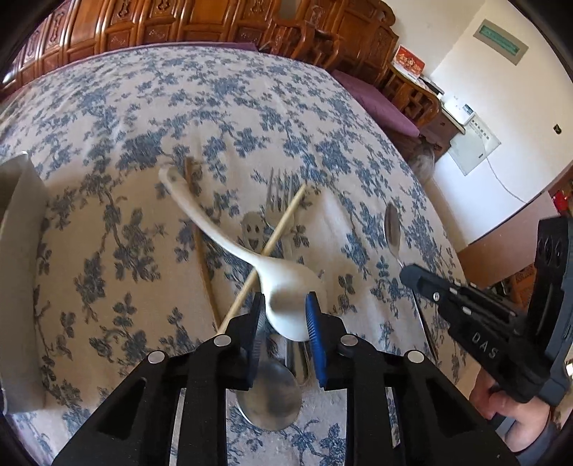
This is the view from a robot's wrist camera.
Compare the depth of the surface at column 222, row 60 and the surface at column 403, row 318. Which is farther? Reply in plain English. The farther one is the surface at column 222, row 60.
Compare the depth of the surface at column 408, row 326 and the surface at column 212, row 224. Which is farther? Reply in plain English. The farther one is the surface at column 408, row 326.
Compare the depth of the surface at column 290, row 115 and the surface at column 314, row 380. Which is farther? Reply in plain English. The farther one is the surface at column 290, row 115.
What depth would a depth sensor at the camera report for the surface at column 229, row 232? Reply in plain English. It's about 6.7in away.
